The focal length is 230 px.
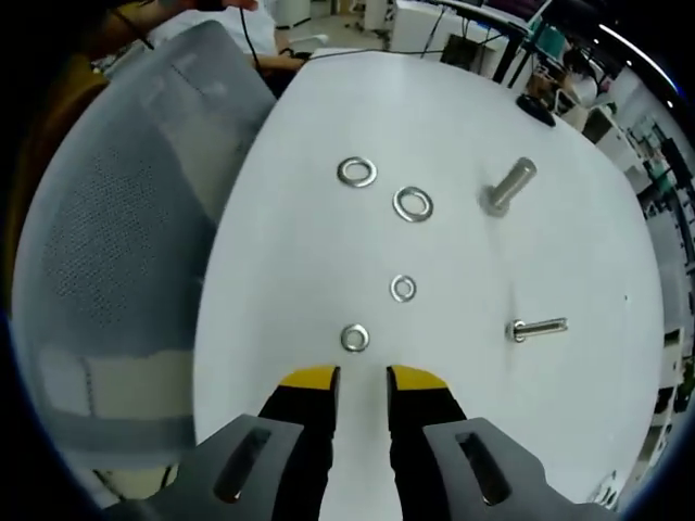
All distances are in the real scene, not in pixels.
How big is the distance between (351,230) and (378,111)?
6.68 inches

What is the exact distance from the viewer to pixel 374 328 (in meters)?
0.154

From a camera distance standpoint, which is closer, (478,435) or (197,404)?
(478,435)

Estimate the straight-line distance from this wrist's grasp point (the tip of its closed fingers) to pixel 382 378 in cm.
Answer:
2.7

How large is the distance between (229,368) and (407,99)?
0.357 meters

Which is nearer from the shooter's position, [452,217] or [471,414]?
[471,414]

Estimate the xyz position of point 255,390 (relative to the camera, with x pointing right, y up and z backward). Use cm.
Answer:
(-7.0, -8.8, -13.5)

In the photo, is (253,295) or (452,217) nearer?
(253,295)

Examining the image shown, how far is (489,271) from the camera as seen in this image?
17.1 cm

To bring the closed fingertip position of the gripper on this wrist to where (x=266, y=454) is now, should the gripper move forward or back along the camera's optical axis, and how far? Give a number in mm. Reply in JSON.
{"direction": "back", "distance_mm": 80}

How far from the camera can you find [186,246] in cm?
16.9

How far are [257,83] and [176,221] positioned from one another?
204 millimetres

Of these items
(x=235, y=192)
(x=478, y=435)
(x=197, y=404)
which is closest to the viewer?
(x=478, y=435)

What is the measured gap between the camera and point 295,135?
0.211 metres

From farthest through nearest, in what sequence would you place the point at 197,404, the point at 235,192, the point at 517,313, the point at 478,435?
the point at 235,192 → the point at 517,313 → the point at 197,404 → the point at 478,435

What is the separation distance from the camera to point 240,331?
0.148 meters

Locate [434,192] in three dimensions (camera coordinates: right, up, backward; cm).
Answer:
(7.2, 6.6, -19.3)

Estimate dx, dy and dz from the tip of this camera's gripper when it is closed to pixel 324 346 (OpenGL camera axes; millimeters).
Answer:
(-25, 7, -23)

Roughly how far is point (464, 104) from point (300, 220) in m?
0.304

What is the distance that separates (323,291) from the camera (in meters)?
0.160

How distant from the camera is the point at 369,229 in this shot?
0.177 meters

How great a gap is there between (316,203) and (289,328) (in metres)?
0.101

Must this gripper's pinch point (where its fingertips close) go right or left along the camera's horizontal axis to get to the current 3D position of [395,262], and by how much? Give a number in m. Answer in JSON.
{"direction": "right", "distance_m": 0.026}

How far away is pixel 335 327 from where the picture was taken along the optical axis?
0.153 metres

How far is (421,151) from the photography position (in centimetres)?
21.0

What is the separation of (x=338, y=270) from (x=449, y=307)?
3.42 inches

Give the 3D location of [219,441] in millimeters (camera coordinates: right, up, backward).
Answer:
(-40, -52, -44)
